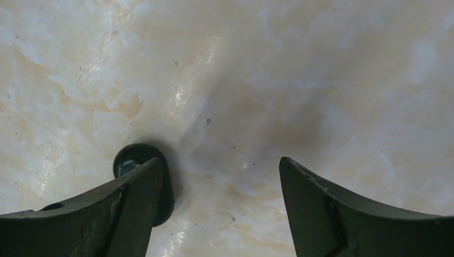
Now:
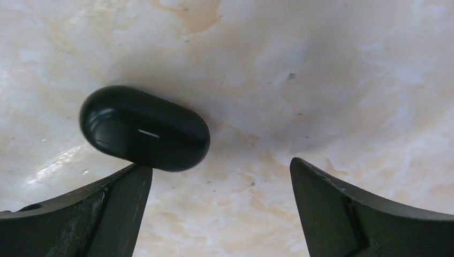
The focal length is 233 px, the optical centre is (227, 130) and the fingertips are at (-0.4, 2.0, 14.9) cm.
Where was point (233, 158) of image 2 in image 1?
[203, 198]
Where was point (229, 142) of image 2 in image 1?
[192, 185]
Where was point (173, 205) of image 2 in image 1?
[178, 252]
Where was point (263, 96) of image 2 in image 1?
[196, 142]
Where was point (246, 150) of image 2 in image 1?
[209, 189]
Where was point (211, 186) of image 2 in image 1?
[200, 227]
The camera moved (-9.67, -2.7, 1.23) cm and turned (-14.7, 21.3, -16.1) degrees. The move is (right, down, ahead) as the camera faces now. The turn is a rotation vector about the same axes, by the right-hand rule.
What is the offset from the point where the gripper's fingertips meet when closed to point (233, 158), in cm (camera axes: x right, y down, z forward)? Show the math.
In image 1: (203, 198)
Lens distortion: small
Without the rotation = (203, 198) rotated by (14.7, -21.3, 16.1) degrees = (99, 118)
Shift in x = 99 - 233 = -134 px
Pixels from centre = 99 - 227 = -128 px
Depth = (focal length × move right - pixels from centre × move ahead) / shift = (233 × (-9.67) - (-128) × 1.23) / (-134) = (-2253.11 - (-157.44)) / (-134) = -2095.67 / (-134) = 15.6 cm
Right of the camera = (x - centre x) × depth / focal length = (233 - 227) × 15.6 / 233 = 0.4 cm
Down from the camera = (y - centre y) × depth / focal length = (158 - 130) × 15.6 / 233 = 1.9 cm
Offset = (right, down, depth) - fingertips = (0.4, 1.9, 15.6) - (-0.4, 2.0, 14.9) = (0.8, -0.1, 0.7) cm
Would closing now pinch that exact spot? maybe
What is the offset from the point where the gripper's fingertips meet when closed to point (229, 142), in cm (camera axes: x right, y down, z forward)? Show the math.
In image 1: (192, 185)
Lens distortion: small
Without the rotation = (192, 185) rotated by (14.7, -21.3, 16.1) degrees = (88, 101)
Shift in x = 88 - 229 = -141 px
Pixels from centre = 88 - 227 = -139 px
Depth = (focal length × move right - pixels from centre × move ahead) / shift = (233 × (-9.67) - (-139) × 1.23) / (-141) = (-2253.11 - (-170.97)) / (-141) = -2082.14 / (-141) = 14.8 cm
Right of the camera = (x - centre x) × depth / focal length = (229 - 227) × 14.8 / 233 = 0.1 cm
Down from the camera = (y - centre y) × depth / focal length = (142 - 130) × 14.8 / 233 = 0.8 cm
Offset = (right, down, depth) - fingertips = (0.1, 0.8, 14.8) - (-0.4, 2.0, 14.9) = (0.5, -1.2, -0.1) cm
Would closing now pinch that exact spot? maybe
